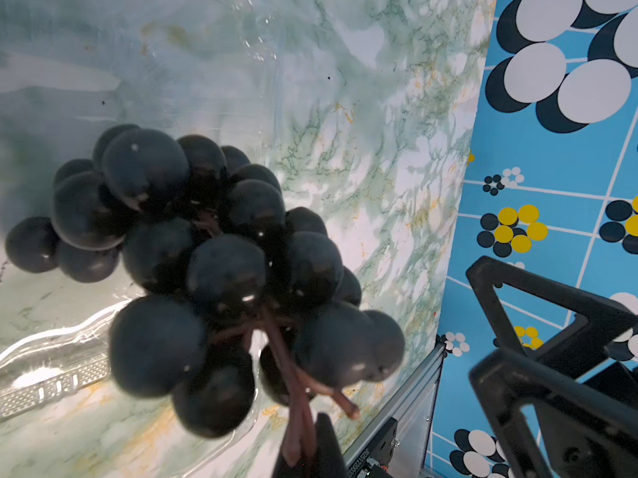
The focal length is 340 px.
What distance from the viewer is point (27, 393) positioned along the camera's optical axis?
12.9 centimetres

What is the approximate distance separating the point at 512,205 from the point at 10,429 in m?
0.65

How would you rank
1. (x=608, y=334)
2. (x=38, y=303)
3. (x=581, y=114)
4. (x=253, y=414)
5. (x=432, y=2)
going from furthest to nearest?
(x=581, y=114) > (x=432, y=2) > (x=253, y=414) > (x=608, y=334) > (x=38, y=303)

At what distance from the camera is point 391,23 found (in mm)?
285

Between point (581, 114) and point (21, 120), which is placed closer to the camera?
point (21, 120)

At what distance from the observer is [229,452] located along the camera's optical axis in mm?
236

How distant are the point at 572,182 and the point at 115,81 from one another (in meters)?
0.61

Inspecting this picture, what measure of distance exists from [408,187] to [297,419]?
0.34 meters

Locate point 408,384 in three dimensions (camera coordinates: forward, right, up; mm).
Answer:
(549, 142, -217)

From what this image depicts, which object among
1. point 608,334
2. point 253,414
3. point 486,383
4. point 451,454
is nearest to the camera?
point 486,383

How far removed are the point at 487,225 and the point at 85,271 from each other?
0.63 m

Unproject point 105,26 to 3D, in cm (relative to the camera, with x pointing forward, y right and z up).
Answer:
(12.5, -8.2, 7.6)

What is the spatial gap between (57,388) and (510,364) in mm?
173

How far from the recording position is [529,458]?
0.10 m

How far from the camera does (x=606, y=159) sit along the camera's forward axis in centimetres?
50.9

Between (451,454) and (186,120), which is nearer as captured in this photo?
(186,120)

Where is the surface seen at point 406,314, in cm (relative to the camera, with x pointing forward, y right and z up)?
(47.1, 11.8, -9.6)

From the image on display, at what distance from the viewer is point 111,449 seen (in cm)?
16.2

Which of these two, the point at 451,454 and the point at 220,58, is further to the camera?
the point at 451,454

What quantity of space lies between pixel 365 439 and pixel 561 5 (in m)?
0.64

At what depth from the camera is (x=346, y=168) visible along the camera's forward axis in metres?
0.28

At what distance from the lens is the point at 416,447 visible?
2.190 ft

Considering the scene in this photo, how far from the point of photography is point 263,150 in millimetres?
202
